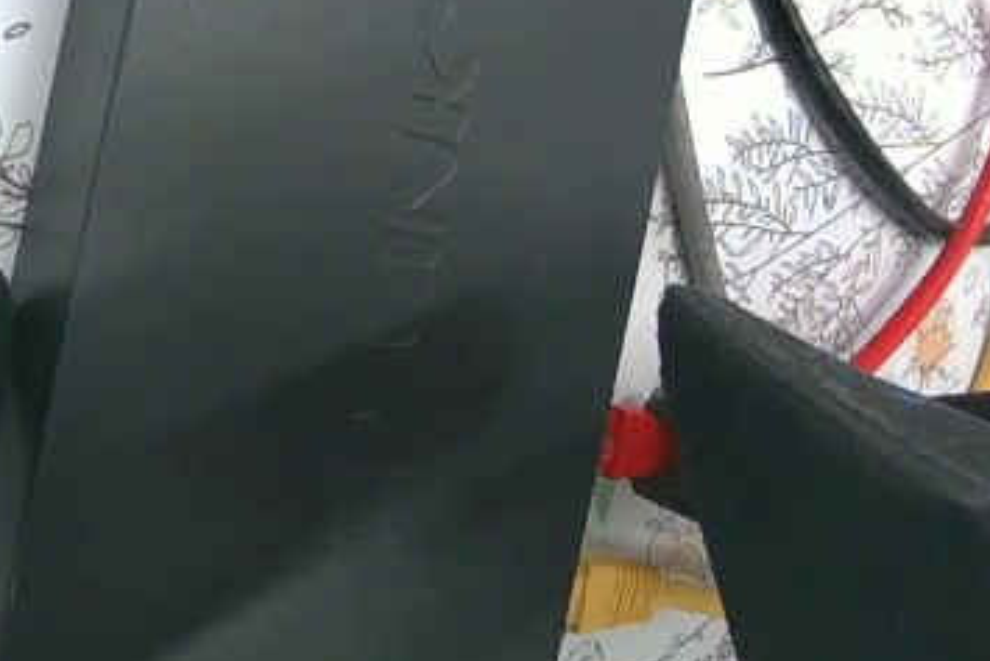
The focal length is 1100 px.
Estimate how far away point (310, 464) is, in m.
0.15
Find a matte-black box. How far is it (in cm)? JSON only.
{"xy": [352, 138], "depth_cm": 14.9}
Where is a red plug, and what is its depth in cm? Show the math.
Pixel: (637, 442)
Edges: (640, 408), (640, 478)
Size in the image = 478 − 408 = 70 px
Actual size ≈ 1.3 cm
Depth = focal length × actual size / size in the image = 1100 × 1.3 / 70 = 20.4 cm
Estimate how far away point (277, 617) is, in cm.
15.3
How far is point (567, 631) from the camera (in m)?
0.20
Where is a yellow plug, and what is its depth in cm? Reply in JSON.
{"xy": [612, 589], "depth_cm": 20.5}
